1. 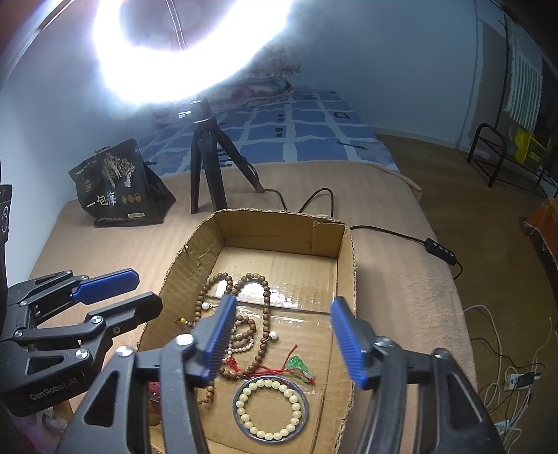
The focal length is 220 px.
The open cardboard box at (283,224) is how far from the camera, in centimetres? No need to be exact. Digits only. 25
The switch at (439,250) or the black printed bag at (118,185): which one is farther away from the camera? black printed bag
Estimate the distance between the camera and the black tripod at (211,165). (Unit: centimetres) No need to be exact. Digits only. 25
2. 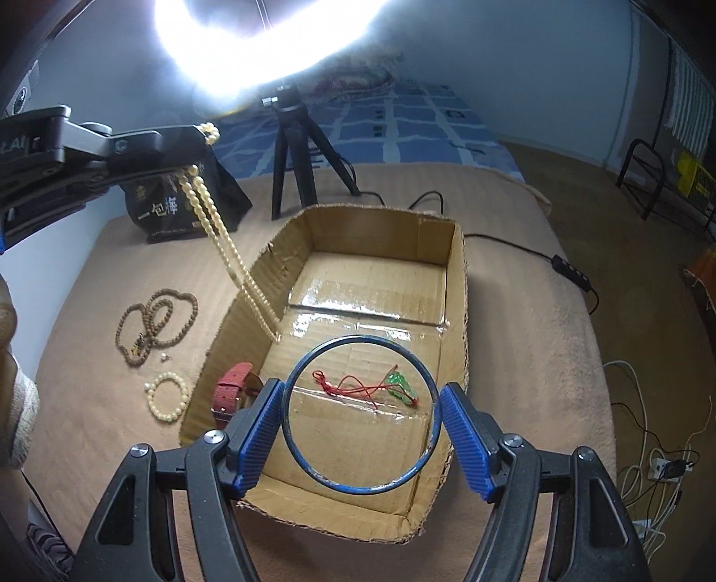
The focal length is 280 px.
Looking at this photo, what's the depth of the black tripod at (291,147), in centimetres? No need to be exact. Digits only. 25
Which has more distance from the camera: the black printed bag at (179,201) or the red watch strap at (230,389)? black printed bag
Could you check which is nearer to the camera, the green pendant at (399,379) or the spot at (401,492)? spot at (401,492)
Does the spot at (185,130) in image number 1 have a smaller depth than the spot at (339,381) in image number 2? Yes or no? no
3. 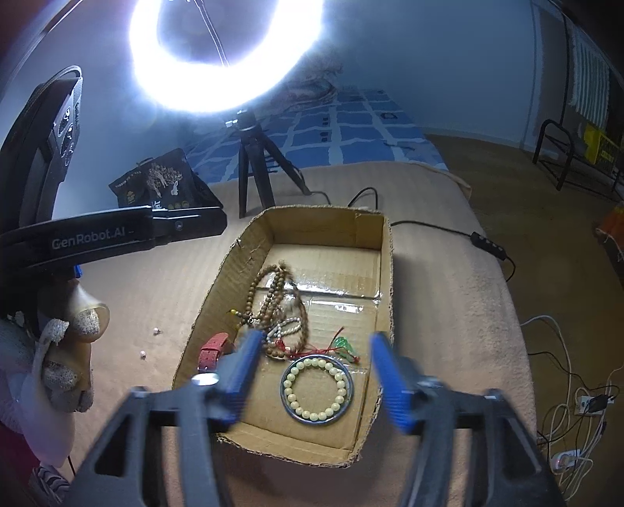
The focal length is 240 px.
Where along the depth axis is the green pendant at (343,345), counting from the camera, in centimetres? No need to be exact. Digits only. 24
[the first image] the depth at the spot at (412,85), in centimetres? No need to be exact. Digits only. 100
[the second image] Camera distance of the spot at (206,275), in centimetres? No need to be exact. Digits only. 33
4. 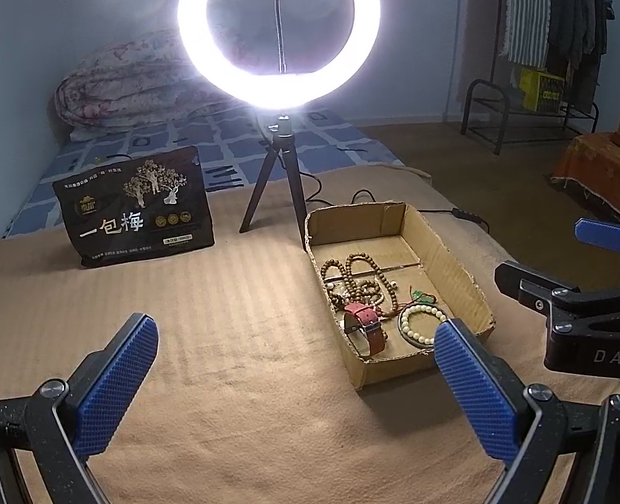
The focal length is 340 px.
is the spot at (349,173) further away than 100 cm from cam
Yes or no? no
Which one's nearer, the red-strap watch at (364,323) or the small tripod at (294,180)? red-strap watch
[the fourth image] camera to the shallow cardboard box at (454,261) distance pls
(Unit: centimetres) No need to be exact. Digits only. 41
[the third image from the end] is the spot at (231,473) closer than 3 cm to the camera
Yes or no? no
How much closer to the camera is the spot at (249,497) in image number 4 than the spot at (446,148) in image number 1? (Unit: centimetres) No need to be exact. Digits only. 101
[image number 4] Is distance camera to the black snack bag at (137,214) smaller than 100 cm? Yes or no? yes
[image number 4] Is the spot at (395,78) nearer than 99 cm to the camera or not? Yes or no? no
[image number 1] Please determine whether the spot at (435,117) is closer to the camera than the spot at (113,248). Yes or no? no
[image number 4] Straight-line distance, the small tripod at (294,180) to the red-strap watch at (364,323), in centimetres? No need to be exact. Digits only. 25
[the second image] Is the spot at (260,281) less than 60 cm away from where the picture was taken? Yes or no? yes
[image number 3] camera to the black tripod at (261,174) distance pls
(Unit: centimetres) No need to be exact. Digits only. 30
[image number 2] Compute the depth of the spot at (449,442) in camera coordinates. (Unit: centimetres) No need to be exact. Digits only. 14
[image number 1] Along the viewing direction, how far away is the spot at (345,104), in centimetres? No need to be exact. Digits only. 83
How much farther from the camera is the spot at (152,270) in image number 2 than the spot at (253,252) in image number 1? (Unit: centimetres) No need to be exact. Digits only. 8
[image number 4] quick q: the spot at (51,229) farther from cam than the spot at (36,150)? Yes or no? no
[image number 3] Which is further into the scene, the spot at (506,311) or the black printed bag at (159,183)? black printed bag at (159,183)
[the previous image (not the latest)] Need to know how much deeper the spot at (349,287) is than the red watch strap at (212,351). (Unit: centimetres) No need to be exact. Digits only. 9
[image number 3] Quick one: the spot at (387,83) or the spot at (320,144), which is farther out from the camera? spot at (387,83)
